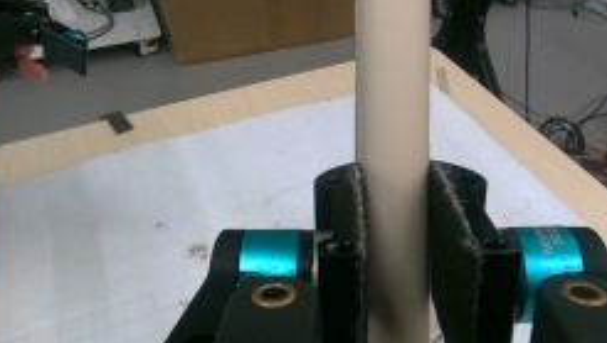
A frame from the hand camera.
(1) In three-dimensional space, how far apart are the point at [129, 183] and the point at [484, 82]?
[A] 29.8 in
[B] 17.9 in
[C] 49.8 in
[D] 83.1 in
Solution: C
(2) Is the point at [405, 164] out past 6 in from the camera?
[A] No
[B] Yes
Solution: A
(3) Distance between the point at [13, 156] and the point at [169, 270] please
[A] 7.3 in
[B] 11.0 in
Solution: B
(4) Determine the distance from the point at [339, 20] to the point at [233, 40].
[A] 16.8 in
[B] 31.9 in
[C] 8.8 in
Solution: A
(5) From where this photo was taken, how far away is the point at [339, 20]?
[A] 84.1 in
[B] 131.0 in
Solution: A
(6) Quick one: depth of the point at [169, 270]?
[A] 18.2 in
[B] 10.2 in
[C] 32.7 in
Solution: A
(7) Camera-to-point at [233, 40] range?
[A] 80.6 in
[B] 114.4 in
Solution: A
